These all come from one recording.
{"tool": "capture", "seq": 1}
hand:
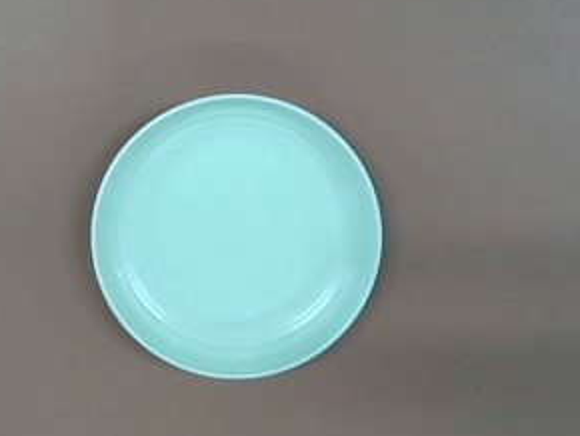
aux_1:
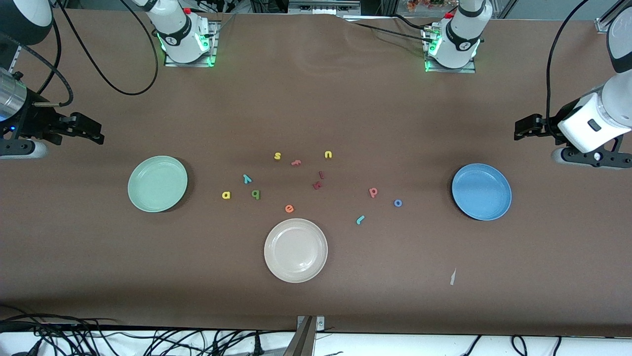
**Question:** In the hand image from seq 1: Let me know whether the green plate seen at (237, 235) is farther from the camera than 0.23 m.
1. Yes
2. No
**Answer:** 1

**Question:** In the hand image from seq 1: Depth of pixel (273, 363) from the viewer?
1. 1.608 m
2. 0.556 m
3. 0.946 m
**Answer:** 2

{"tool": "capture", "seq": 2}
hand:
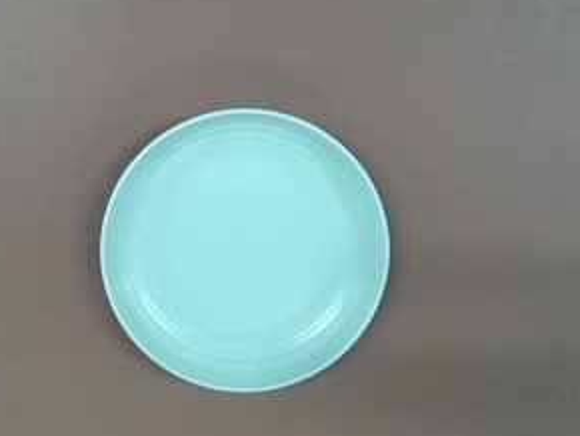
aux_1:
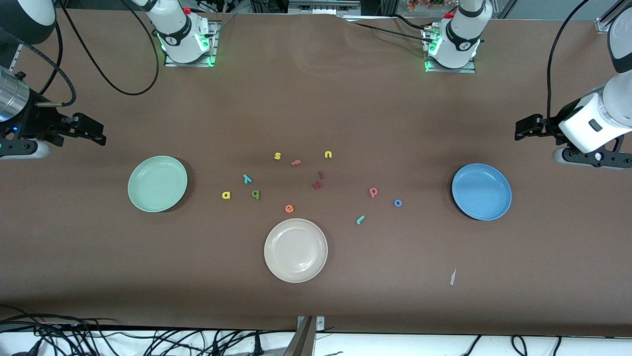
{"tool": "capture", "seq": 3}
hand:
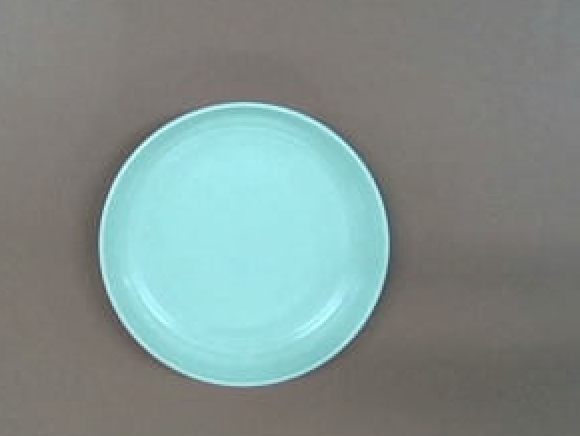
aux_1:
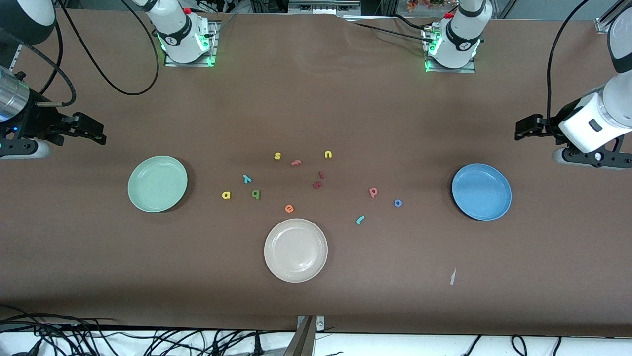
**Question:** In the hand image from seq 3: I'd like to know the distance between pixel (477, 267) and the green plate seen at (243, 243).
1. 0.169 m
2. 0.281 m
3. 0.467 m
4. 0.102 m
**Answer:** 1

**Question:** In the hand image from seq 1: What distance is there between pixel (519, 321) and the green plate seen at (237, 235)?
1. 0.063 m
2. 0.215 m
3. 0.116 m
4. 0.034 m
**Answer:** 2

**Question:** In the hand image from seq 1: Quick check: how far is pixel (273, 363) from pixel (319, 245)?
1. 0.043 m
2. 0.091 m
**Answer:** 2

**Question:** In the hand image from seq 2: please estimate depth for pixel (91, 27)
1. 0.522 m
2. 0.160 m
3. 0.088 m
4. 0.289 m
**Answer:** 1

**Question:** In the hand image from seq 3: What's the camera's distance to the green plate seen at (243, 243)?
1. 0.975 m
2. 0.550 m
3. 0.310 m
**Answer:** 2

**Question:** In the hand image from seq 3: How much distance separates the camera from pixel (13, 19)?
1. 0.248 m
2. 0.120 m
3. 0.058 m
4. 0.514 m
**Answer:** 4

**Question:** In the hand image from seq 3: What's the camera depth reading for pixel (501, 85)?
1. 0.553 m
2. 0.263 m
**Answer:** 1

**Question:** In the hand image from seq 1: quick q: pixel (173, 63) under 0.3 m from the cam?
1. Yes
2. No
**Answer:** 2

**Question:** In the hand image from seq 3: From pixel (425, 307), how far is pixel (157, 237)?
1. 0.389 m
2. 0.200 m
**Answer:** 2

